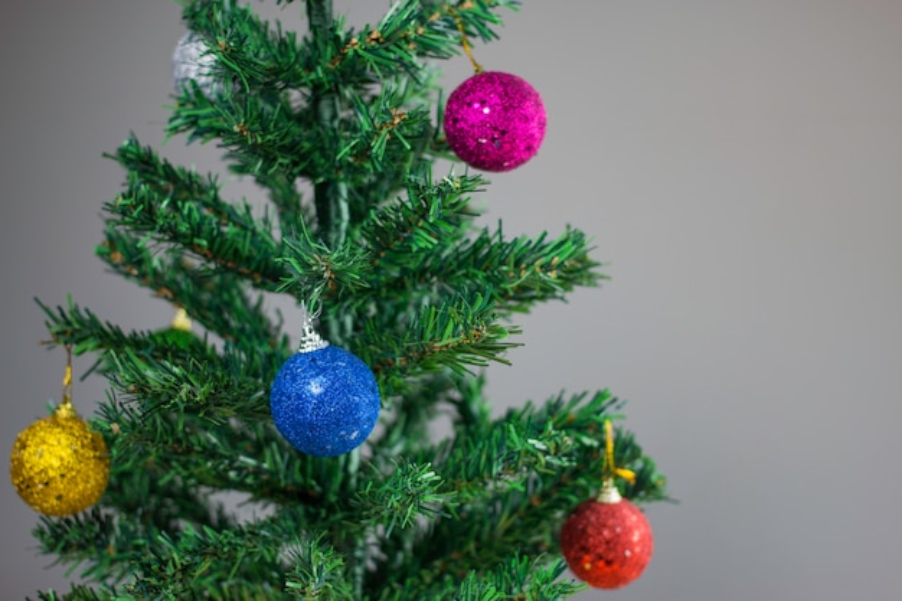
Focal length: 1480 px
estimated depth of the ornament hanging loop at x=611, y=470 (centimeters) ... 64.3
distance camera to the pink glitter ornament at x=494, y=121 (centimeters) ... 57.5
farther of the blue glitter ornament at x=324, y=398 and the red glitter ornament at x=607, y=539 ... red glitter ornament
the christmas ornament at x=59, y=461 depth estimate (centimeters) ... 61.1
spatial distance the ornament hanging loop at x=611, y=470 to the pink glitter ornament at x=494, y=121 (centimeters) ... 16.7
